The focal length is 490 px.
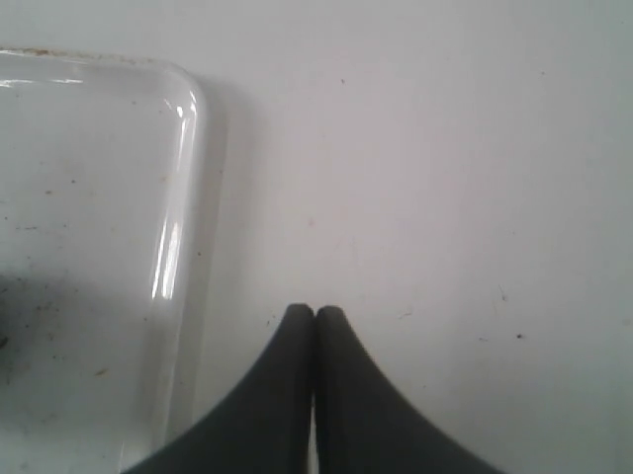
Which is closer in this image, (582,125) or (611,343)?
(611,343)

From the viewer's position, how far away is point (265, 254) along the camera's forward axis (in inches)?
9.40

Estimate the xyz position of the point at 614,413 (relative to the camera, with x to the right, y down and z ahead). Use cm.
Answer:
(14.0, 9.3, 23.0)

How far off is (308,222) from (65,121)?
13.2 centimetres

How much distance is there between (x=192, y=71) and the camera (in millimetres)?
260

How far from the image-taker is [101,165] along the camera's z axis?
244 millimetres

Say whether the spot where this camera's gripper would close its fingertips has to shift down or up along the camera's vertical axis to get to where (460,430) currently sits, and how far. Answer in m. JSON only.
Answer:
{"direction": "down", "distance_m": 0.066}

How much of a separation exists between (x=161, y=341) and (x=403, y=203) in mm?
134

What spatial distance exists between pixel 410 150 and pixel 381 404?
0.20m

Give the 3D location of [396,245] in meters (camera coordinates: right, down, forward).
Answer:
(0.040, 0.015, 0.243)

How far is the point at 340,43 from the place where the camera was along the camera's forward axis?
0.27m

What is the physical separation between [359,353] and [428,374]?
15.0 cm

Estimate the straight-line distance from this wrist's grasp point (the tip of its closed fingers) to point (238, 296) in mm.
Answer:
119

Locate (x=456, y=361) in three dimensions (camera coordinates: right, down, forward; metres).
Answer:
(0.067, 0.069, 0.231)

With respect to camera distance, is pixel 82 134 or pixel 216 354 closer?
pixel 216 354

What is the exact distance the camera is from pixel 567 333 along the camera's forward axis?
0.780 ft

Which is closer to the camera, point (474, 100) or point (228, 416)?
point (228, 416)

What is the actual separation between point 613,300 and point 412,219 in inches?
4.16

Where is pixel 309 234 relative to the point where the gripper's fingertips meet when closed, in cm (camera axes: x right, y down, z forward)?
(-0.3, -2.3, 12.2)

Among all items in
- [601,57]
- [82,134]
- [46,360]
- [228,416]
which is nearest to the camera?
[228,416]

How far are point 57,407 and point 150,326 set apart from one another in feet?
0.17

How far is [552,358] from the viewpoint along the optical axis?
234mm

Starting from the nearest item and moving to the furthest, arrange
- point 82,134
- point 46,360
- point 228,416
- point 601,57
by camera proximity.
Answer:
point 228,416, point 46,360, point 82,134, point 601,57

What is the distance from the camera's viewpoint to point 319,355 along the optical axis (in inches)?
3.80

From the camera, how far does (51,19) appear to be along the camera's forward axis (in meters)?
0.26

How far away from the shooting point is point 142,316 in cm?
22.7

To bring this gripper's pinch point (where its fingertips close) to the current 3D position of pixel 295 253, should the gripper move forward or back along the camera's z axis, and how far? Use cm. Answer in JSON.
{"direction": "forward", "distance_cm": 12.0}
